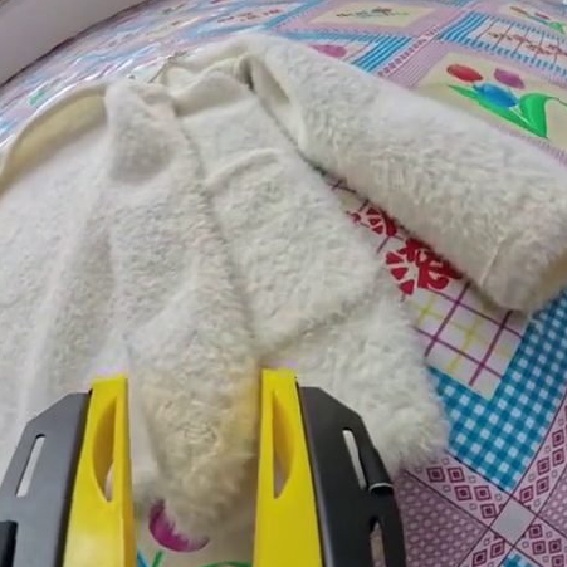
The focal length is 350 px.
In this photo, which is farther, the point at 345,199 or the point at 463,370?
the point at 345,199

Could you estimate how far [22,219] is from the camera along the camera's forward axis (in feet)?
1.108

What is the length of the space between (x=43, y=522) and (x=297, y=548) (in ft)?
0.181

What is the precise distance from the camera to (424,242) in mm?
218

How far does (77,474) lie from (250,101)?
1.159 ft

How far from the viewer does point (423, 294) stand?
0.215 m

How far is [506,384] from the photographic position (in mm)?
176

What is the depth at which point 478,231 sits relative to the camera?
0.570 ft

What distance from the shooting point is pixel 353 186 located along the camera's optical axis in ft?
0.825

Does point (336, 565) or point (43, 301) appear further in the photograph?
point (43, 301)

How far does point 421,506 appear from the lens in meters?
0.149

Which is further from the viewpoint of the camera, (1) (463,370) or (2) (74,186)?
(2) (74,186)

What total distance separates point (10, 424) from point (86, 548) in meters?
0.217

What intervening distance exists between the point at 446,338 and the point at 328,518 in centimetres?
15.6

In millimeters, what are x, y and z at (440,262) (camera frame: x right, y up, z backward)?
(102, 18, -227)

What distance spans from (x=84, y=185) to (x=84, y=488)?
35.0cm

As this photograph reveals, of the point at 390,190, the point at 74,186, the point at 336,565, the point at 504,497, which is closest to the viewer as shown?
the point at 336,565

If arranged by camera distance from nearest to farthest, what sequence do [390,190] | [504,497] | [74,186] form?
[504,497] < [390,190] < [74,186]

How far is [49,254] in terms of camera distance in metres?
0.280

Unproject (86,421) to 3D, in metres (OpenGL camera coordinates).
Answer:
(-0.053, -0.035, -0.080)

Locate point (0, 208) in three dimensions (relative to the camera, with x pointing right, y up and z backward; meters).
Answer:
(-0.364, 0.129, -0.381)

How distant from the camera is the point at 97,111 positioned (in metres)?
0.432
